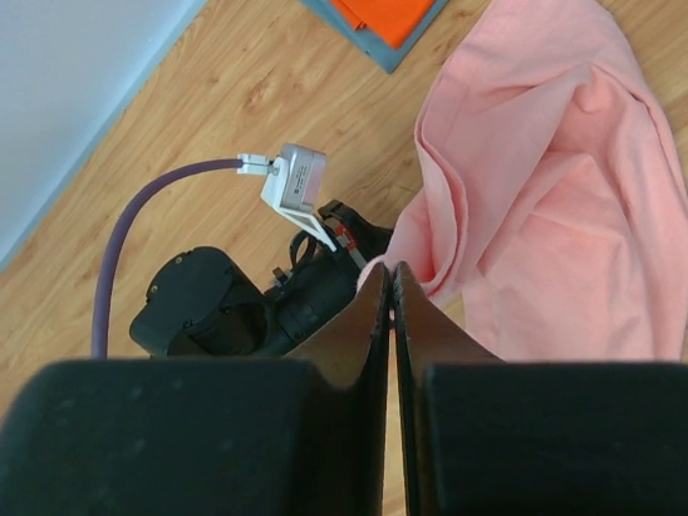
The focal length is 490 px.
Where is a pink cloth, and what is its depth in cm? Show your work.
Pixel: (550, 214)
Edge pixels: (414, 130), (687, 200)
Span in the image = sqrt((687 - 414)^2 + (200 - 130)^2) = 282 px
Physical span: about 21.2 cm
Distance = focal length * physical span / span in the image = 490 * 21.2 / 282 = 36.8 cm
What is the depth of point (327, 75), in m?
0.498
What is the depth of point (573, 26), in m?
0.377
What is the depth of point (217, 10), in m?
0.577
